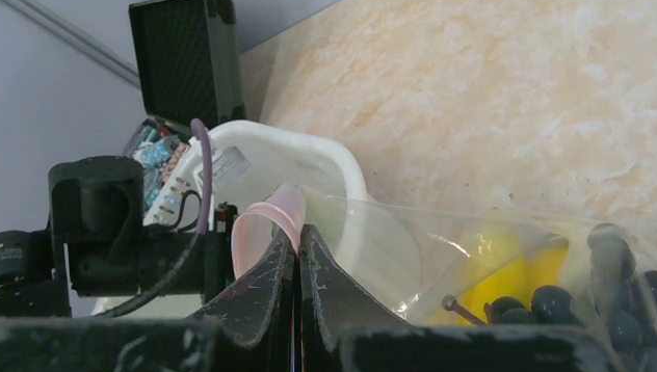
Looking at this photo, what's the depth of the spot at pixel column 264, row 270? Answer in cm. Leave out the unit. 10.2
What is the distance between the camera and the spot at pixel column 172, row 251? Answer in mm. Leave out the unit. 361
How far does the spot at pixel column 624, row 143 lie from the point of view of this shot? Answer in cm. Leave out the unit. 36.2
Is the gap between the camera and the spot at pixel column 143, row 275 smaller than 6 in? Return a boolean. False
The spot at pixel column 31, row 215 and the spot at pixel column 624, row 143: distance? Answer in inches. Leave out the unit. 34.9
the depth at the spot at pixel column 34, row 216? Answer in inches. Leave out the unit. 31.2
